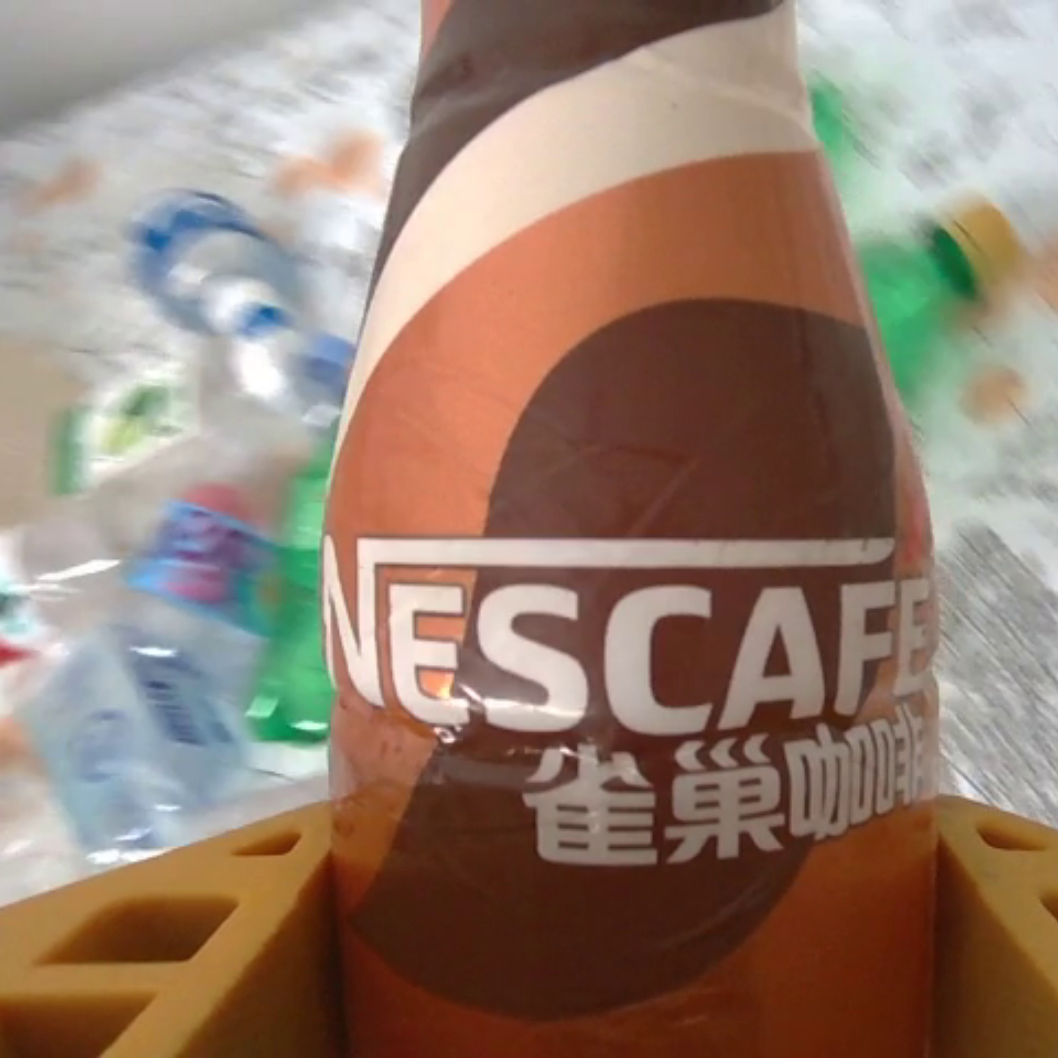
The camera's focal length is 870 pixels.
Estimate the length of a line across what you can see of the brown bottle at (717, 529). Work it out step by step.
Actual span ≈ 4.8 cm
Opposite edges: (327, 529), (929, 529)
Apparent span = 929 - 327 = 602 px
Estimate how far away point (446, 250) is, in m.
0.065
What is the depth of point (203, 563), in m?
0.335
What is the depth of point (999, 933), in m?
0.067
